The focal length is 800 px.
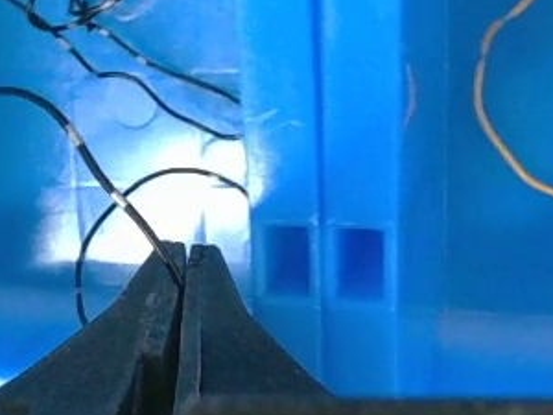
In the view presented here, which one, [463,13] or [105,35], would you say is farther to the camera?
[105,35]

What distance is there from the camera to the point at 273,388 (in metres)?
0.081

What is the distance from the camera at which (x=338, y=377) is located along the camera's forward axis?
0.403ft

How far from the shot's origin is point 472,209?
0.719 feet

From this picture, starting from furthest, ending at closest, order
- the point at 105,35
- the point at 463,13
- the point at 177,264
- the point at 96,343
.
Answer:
1. the point at 105,35
2. the point at 463,13
3. the point at 177,264
4. the point at 96,343

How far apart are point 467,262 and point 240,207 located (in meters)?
0.065

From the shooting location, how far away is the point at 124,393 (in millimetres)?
77

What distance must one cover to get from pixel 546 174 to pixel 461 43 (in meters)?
0.040

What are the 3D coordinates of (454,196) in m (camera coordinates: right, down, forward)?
(0.047, -0.003, 0.219)

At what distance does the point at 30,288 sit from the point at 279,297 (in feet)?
0.514

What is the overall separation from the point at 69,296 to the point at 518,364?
0.134 metres

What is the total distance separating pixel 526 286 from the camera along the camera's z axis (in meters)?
0.221

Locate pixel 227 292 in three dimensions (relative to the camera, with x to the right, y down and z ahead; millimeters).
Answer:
(-7, 12, 113)

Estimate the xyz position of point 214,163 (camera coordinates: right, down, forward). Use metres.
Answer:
(-0.018, -0.013, 0.233)

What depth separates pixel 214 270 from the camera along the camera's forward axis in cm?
12.3

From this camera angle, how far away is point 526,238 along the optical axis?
21.8 centimetres

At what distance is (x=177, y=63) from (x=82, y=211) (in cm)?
5.7

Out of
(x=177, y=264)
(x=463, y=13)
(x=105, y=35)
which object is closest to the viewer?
(x=177, y=264)

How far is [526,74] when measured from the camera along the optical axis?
8.19 inches

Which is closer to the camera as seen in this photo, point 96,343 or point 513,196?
point 96,343

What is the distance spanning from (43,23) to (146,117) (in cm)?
4.3

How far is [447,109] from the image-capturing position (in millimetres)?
214
